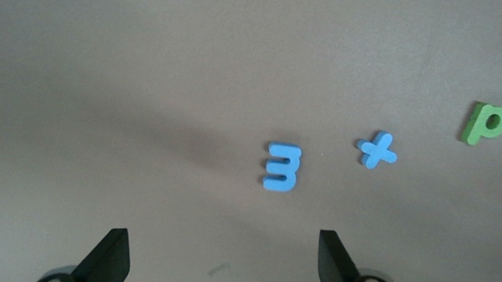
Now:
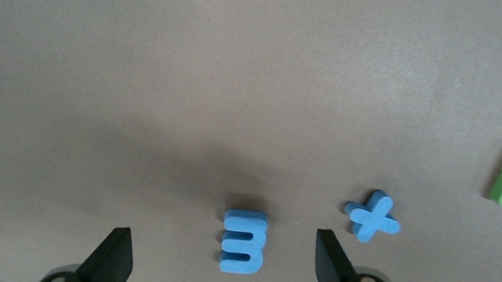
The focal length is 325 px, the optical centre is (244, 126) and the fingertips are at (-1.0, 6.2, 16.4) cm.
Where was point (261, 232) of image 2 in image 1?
[296, 158]
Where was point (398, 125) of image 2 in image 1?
[396, 83]
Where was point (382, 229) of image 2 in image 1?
[384, 158]
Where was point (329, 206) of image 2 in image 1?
[345, 142]
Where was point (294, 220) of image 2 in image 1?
[319, 152]
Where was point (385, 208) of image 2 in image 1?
[387, 142]
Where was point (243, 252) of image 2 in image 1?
[282, 174]
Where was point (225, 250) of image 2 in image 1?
[269, 172]
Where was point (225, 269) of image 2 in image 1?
[267, 187]
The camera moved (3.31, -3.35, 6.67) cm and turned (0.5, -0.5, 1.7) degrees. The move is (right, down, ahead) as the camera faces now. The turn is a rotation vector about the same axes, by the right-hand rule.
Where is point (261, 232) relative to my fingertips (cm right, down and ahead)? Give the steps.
Same point in image 1: (296, 158)
Lens distortion: small
With the camera's turn undone = (296, 158) rotated by (-0.5, 0.5, -1.7) degrees = (300, 159)
Shift in y = 159 - 232 = -73 px
Pixels from centre = 159 - 126 = 33 px
Depth = (focal length × move down - pixels from centre × move ahead) / shift = (325 × (-3.35) - 33 × 6.67) / (-73) = (-1088.75 - 220.11) / (-73) = -1308.86 / (-73) = 17.9 cm
Right of the camera = (x - centre x) × depth / focal length = (261 - 244) × 17.9 / 325 = 0.9 cm
Down from the camera = (y - centre y) × depth / focal length = (232 - 126) × 17.9 / 325 = 5.8 cm
From the fingertips = (right, down, depth) - fingertips = (0.9, 5.8, 17.9) - (-1.0, 6.2, 16.4) = (1.9, -0.4, 1.5) cm
Between the fingers? no
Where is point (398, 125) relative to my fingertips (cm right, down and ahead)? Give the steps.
Same point in image 1: (396, 83)
Lens distortion: small
With the camera's turn undone = (396, 83) rotated by (-0.5, 0.5, -1.7) degrees = (398, 81)
Shift in y = 81 - 125 = -44 px
Pixels from centre = 81 - 126 = -45 px
Depth = (focal length × move down - pixels from centre × move ahead) / shift = (325 × (-3.35) - (-45) × 6.67) / (-44) = (-1088.75 - (-300.15)) / (-44) = -788.6 / (-44) = 17.9 cm
Right of the camera = (x - centre x) × depth / focal length = (398 - 244) × 17.9 / 325 = 8.5 cm
Down from the camera = (y - centre y) × depth / focal length = (125 - 126) × 17.9 / 325 = -0.1 cm
From the fingertips = (right, down, depth) - fingertips = (8.5, -0.1, 17.9) - (-1.0, 6.2, 16.4) = (9.5, -6.3, 1.5) cm
Between the fingers? no
